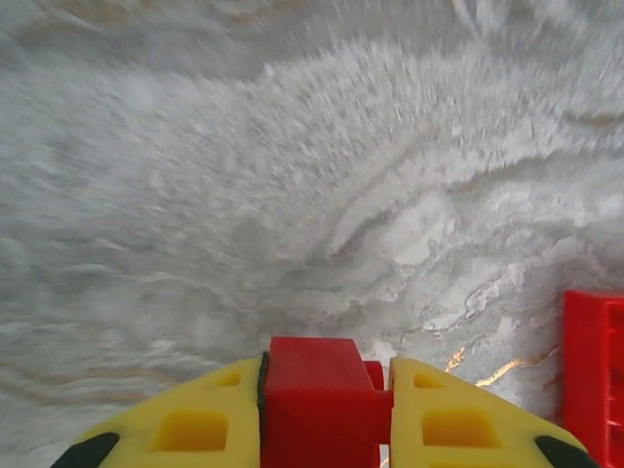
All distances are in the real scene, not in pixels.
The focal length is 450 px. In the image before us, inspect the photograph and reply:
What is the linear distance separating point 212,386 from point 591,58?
137 millimetres

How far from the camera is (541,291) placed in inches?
5.15

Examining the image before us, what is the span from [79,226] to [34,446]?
0.067 meters

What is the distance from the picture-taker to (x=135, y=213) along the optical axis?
0.444 ft

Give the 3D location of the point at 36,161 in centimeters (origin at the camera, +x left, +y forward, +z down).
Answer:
(8.4, 13.6, -2.2)

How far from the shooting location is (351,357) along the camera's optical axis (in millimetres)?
91

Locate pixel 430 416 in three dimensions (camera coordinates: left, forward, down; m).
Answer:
(-0.018, 0.069, 0.028)

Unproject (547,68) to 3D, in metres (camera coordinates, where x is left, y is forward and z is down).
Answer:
(-0.070, 0.131, -0.049)

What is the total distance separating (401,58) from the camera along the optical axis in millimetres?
132

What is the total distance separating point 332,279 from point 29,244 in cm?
9.2

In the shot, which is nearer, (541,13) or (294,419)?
(294,419)

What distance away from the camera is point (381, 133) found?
132 mm

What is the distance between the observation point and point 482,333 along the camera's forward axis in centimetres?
13.2

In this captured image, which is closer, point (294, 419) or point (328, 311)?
point (294, 419)

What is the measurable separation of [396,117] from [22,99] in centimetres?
11.3

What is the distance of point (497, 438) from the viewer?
0.061 m

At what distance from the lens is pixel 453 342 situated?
132 mm

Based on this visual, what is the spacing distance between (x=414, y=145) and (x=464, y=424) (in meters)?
0.085

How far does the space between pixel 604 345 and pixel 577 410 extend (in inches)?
0.87

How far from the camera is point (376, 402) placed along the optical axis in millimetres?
72
